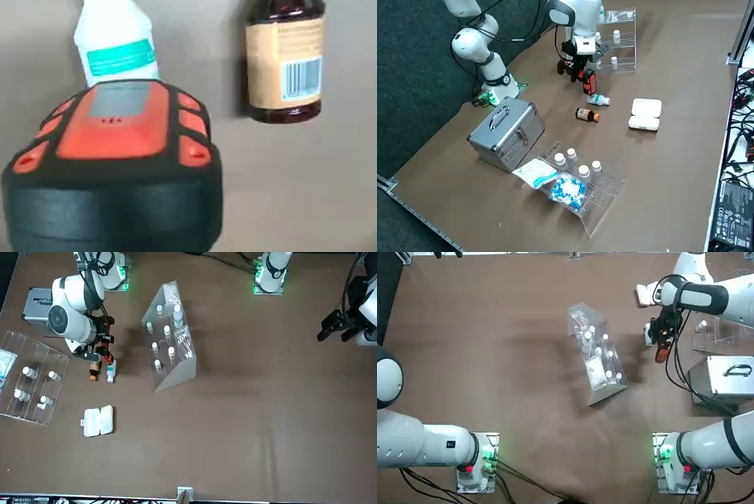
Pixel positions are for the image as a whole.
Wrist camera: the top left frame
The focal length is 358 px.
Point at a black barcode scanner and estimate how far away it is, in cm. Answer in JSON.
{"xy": [113, 185], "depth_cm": 7.6}
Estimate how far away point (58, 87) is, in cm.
24.2
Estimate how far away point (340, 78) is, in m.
0.245
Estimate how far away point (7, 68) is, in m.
0.236
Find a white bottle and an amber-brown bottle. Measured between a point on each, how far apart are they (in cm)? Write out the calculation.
White bottle: at (111, 31), depth ≈ 19.0 cm
Amber-brown bottle: at (283, 45), depth ≈ 19.7 cm
Offset across the image ≈ 9.4 cm
Depth offset = 19.7 − 19.0 = 0.7 cm
Straight-line distance = √(offset across the image² + depth offset²) = √(9.4² + 0.7²) = 9.4 cm
